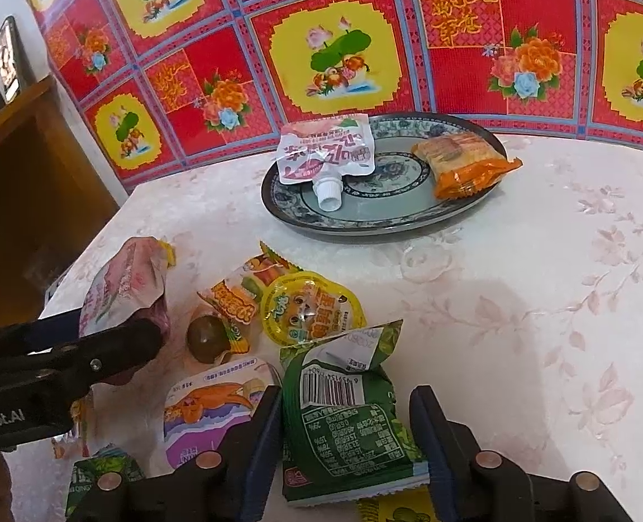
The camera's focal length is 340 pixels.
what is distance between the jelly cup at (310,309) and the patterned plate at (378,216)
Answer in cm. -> 8.5
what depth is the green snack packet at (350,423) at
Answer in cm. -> 9.5
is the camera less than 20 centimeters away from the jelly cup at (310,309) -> yes
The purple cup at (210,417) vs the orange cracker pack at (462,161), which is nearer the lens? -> purple cup
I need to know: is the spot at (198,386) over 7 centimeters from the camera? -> yes
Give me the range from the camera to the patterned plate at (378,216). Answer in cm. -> 20.7
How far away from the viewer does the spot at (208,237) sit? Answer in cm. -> 25.9
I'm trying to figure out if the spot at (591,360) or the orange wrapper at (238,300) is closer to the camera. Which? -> spot at (591,360)
